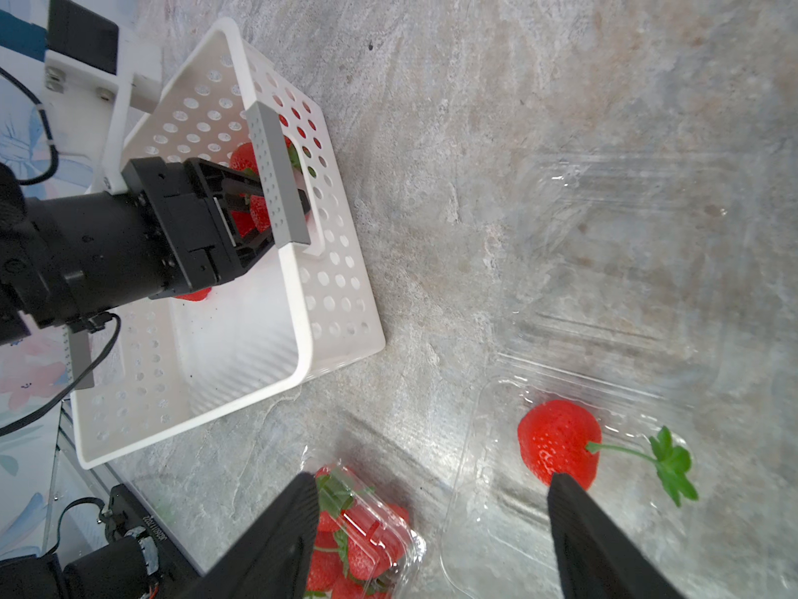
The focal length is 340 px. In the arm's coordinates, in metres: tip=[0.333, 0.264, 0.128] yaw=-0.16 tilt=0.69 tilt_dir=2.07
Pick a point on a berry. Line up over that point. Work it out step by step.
Berry: pixel (557, 427)
Spot straight below the gripper: (528, 404)
Gap right in the image ≈ 0.020 m
Gap up in the image ≈ -0.003 m
Image right, in the arm's axes = (cos(yaw), sin(yaw)) = (cos(-0.16), sin(-0.16)) = (0.987, -0.159)
Image up, in the arm's axes = (-sin(yaw), cos(yaw)) = (0.159, 0.987)
Move = gap right × image right + gap up × image up = 0.020 × (0.987, -0.159) + (-0.003) × (0.159, 0.987) = (0.019, -0.006) m
Goal = tip + move = (0.333, 0.264) + (0.019, -0.006) = (0.352, 0.258) m
Length of the move = √(0.019² + (-0.006)²) = 0.01992 m
Lined up before the move (within 0.02 m)? 0.01992 < 0.02, so yes
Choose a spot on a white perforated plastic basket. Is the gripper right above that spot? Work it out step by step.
White perforated plastic basket: pixel (205, 356)
Spot straight below the gripper: (528, 404)
Gap right in the image ≈ -0.325 m
Gap up in the image ≈ 0.011 m
Image right, in the arm's axes = (cos(yaw), sin(yaw)) = (cos(-0.16), sin(-0.16)) = (0.987, -0.159)
Image up, in the arm's axes = (-sin(yaw), cos(yaw)) = (0.159, 0.987)
Move = gap right × image right + gap up × image up = -0.325 × (0.987, -0.159) + 0.011 × (0.159, 0.987) = (-0.319, 0.063) m
Goal = tip + move = (0.333, 0.264) + (-0.319, 0.063) = (0.014, 0.327) m
Length of the move = √((-0.319)² + 0.063²) = 0.325 m
Lined up (within 0.02 m)? 0.325 ≥ 0.02, so no
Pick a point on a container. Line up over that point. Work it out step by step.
Container: pixel (647, 327)
Spot straight below the gripper: (528, 404)
Gap right in the image ≈ 0.061 m
Gap up in the image ≈ 0.042 m
Image right, in the arm's axes = (cos(yaw), sin(yaw)) = (cos(-0.16), sin(-0.16)) = (0.987, -0.159)
Image up, in the arm's axes = (-sin(yaw), cos(yaw)) = (0.159, 0.987)
Move = gap right × image right + gap up × image up = 0.061 × (0.987, -0.159) + 0.042 × (0.159, 0.987) = (0.067, 0.032) m
Goal = tip + move = (0.333, 0.264) + (0.067, 0.032) = (0.400, 0.296) m
Length of the move = √(0.067² + 0.032²) = 0.074 m
Lined up before the move (within 0.02 m)? 0.074 ≥ 0.02, so no
